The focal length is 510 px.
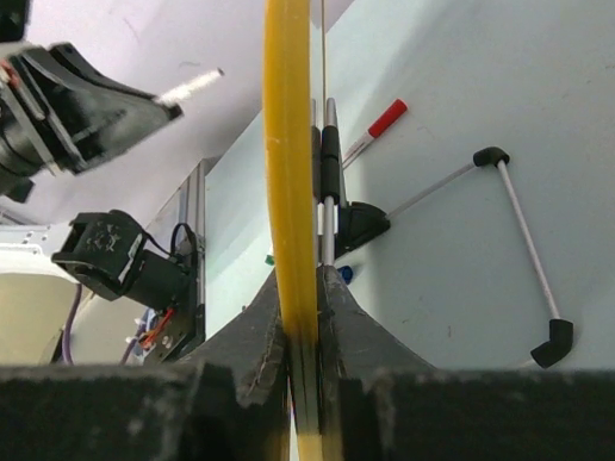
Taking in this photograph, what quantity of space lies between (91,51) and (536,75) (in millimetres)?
651

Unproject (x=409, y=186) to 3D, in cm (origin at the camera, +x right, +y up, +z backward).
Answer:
(8.0, 3.5, -40.4)

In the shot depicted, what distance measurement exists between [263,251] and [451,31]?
28.3 cm

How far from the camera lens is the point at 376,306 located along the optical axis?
0.365 meters

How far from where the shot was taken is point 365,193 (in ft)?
1.468

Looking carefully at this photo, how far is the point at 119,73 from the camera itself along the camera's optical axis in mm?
781

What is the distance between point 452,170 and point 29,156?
13.34 inches

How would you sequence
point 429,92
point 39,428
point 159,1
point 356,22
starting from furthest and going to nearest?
point 159,1 → point 356,22 → point 429,92 → point 39,428

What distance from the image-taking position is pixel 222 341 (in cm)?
8.7

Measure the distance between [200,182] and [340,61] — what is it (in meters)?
0.310

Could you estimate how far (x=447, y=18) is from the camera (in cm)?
48.5

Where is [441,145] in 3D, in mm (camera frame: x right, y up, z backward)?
(105, 66, -398)

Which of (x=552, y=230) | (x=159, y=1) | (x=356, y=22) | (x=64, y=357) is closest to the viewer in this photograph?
(x=552, y=230)

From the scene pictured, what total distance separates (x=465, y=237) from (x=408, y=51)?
260 millimetres

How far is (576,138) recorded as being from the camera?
30.2 cm

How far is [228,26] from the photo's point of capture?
2.497 ft

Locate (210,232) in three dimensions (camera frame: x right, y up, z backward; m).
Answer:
(-0.130, -0.003, -0.685)

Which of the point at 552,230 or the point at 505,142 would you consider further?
the point at 505,142

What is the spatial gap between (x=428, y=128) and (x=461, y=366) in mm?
210

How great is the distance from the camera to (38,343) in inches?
45.56

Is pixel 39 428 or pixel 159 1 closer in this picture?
pixel 39 428

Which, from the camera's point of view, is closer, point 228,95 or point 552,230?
point 552,230

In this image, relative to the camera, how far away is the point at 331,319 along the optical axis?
97 mm
